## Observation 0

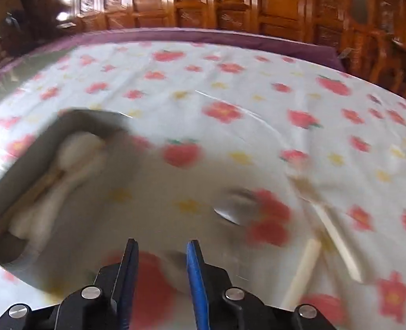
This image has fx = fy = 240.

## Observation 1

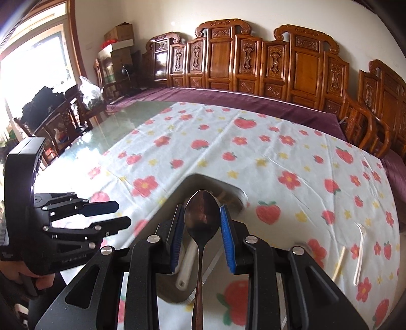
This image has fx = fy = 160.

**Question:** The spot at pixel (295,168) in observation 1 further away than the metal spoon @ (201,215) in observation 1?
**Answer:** Yes.

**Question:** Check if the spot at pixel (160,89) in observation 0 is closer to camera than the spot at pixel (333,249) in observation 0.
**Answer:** No.

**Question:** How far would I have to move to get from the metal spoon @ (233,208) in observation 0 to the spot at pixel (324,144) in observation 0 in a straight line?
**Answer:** Estimated: 18.1 centimetres.

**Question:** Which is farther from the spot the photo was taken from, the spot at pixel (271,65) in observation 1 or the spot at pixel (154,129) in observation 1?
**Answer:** Probably the spot at pixel (271,65) in observation 1.

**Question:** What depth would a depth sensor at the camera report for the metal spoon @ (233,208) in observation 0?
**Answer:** Roughly 22.7 centimetres from the viewpoint.

